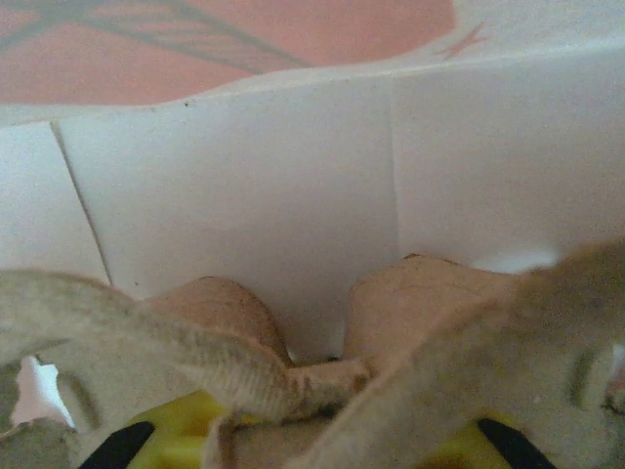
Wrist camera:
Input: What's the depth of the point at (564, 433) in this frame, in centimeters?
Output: 8.7cm.
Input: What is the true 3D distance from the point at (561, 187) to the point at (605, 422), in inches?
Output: 2.2in.
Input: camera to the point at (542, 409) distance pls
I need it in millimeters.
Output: 84mm.
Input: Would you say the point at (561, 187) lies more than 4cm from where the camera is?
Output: Yep.
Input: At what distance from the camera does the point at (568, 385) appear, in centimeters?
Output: 8.3cm.
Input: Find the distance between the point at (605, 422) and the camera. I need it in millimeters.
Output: 88mm.
